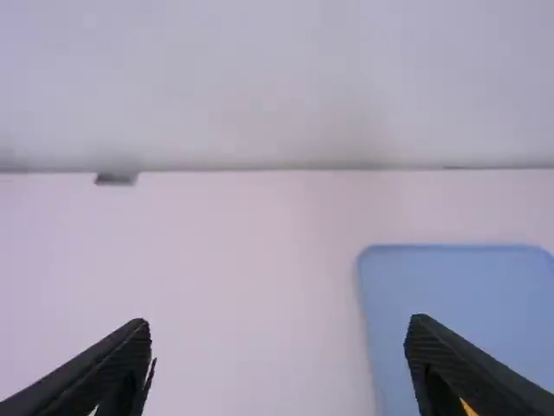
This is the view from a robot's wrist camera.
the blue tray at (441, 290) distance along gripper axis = 26.8 cm
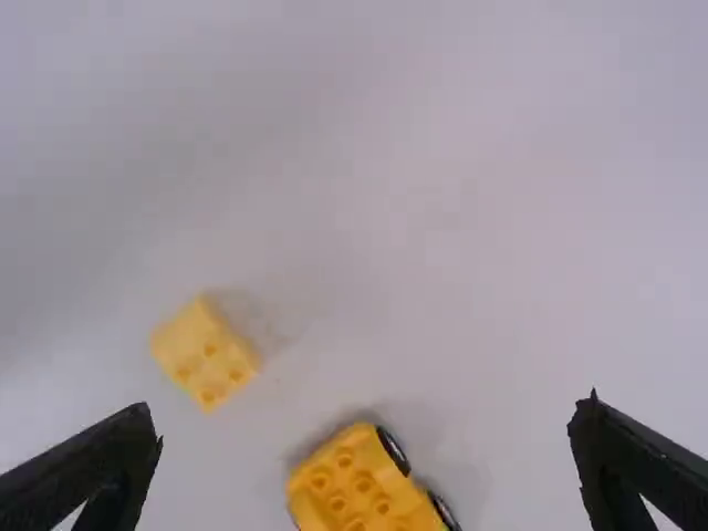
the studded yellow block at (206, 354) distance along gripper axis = 9.1 cm
